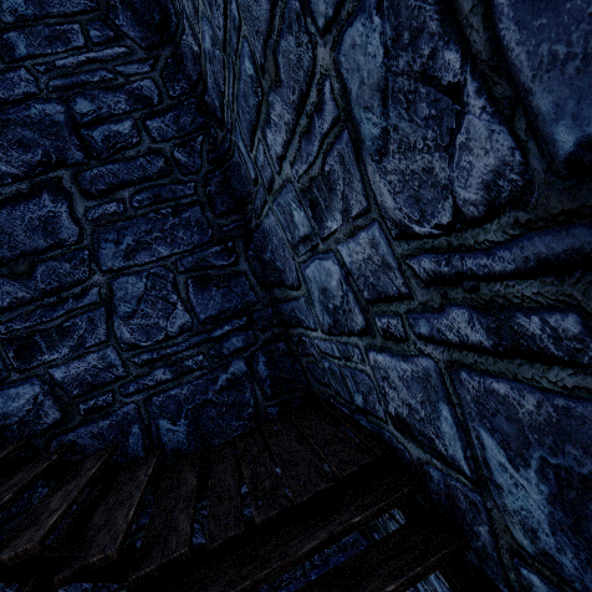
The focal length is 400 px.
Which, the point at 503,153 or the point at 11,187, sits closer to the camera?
the point at 503,153

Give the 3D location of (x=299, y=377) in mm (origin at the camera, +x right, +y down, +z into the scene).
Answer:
(51, 897, 4559)

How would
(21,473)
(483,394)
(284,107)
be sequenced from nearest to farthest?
(483,394) → (284,107) → (21,473)

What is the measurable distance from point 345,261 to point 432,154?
1.11 meters

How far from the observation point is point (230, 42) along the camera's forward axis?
2.76 m

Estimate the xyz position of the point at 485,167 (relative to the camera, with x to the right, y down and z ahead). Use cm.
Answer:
(50, -34, 100)

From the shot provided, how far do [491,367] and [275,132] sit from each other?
198 centimetres

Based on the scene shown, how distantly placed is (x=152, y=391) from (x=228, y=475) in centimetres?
144

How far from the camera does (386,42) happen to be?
1.17 meters

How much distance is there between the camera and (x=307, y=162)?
2.21 metres

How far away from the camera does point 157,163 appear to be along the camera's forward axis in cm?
448

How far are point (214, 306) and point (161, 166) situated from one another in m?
1.71

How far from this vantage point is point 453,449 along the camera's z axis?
6.07 feet

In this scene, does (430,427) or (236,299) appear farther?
(236,299)

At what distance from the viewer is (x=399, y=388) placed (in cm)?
220

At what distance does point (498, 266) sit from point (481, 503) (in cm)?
122

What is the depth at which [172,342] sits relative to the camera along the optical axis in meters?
4.42

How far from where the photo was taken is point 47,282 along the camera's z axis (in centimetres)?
422

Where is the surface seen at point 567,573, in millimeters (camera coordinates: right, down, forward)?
(918, 929, 1373)

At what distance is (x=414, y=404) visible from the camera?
2082 millimetres

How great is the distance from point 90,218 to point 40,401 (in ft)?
6.26

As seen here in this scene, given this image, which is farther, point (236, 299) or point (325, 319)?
point (236, 299)

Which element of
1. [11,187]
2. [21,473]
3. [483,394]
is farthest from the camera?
[11,187]
